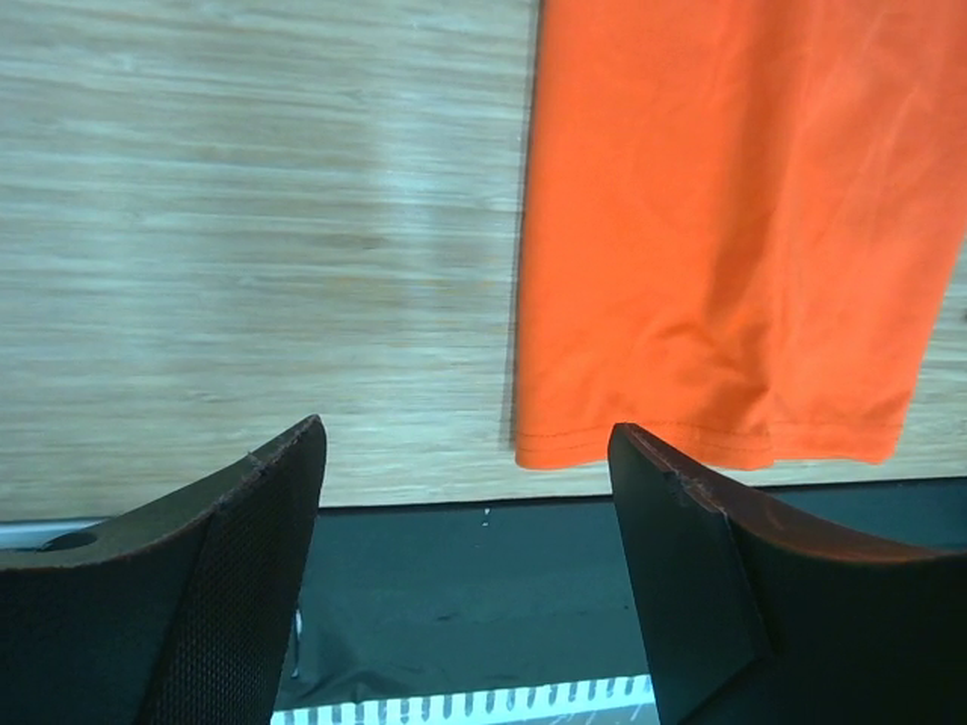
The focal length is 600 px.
The straight-line distance between the gripper tips and the orange t-shirt at (747,207) is 170 millimeters.
